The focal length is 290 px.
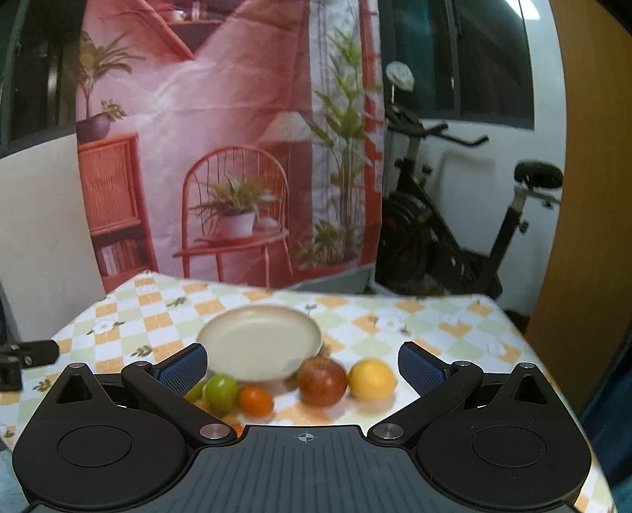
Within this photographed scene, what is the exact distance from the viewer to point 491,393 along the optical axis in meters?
0.07

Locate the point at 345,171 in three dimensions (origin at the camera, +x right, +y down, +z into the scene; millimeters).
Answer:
(187, -460, 1231)

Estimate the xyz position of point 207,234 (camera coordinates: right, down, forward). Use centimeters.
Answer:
(-34.5, -15.1, 102.4)

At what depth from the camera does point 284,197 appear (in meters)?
1.13

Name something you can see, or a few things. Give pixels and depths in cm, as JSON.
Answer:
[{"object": "beige plate", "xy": [259, 341], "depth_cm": 47.7}, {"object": "red apple", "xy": [321, 381], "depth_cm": 33.1}, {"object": "small orange mandarin", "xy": [256, 401], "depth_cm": 33.1}, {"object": "green fruit", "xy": [221, 391], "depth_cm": 33.3}]

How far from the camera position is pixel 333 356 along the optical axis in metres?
0.45

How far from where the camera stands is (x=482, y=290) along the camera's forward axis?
43.76 inches

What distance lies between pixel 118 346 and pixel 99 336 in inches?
2.76

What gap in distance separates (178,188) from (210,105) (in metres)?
0.31

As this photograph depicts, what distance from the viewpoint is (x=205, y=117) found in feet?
2.81

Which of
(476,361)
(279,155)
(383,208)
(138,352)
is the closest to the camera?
(476,361)

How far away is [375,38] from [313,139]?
0.65 m

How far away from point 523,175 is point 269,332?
97.7cm

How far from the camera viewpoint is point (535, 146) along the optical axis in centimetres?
91.9

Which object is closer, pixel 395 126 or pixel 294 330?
pixel 294 330

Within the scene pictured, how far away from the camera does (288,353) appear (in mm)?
450

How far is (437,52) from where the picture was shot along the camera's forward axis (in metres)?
1.32

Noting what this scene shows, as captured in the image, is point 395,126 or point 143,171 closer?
point 143,171
